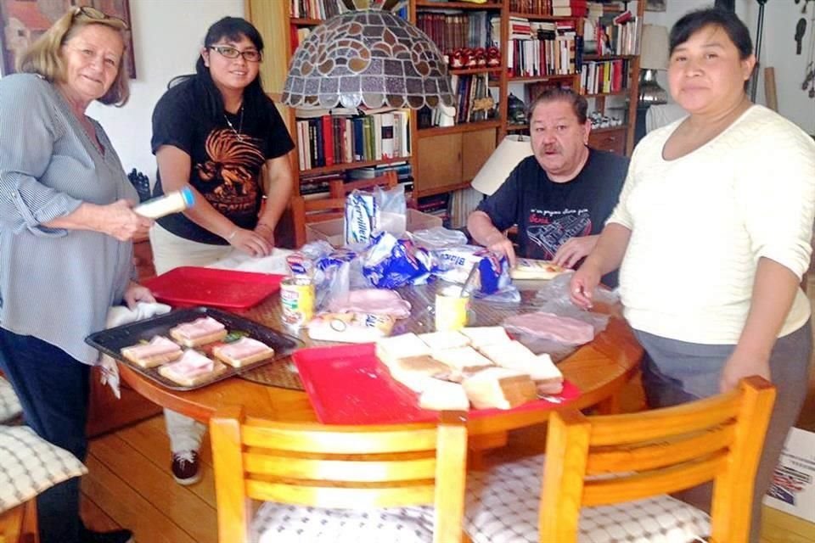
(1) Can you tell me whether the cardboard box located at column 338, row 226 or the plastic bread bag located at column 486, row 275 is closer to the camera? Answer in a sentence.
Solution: Between the cardboard box located at column 338, row 226 and the plastic bread bag located at column 486, row 275, the one that comes first in depth is the plastic bread bag.
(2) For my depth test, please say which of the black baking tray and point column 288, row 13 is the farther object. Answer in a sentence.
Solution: Ranking the black baking tray and point column 288, row 13 by depth, the farther comes out as point column 288, row 13.
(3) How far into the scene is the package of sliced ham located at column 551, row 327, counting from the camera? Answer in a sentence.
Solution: From the lens, the package of sliced ham located at column 551, row 327 is about 2.05 meters away.
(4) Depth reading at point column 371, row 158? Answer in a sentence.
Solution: Point column 371, row 158 sits 3.84 meters from the camera.
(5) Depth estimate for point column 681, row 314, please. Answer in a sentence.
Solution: Point column 681, row 314 appears at a camera distance of 1.96 meters.
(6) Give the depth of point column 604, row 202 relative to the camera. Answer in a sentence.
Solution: Seen from the camera, point column 604, row 202 lies at a depth of 2.65 meters.
